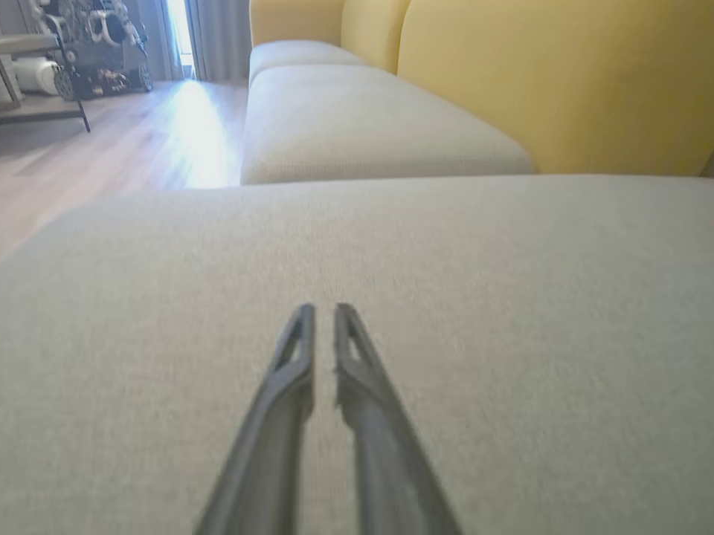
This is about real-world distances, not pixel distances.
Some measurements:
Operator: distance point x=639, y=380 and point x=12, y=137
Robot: It comes to 260.0 centimeters.
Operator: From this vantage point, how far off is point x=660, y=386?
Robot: About 22.7 centimeters.
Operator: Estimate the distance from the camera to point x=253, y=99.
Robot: Looks like 104.3 centimeters.
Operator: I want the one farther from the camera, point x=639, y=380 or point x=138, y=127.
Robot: Point x=138, y=127, by depth.
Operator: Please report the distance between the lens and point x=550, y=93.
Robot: 73.9 centimeters.
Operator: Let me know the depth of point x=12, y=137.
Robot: Its depth is about 172.4 centimeters.
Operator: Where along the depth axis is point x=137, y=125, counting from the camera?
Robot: Looks like 195.8 centimeters.
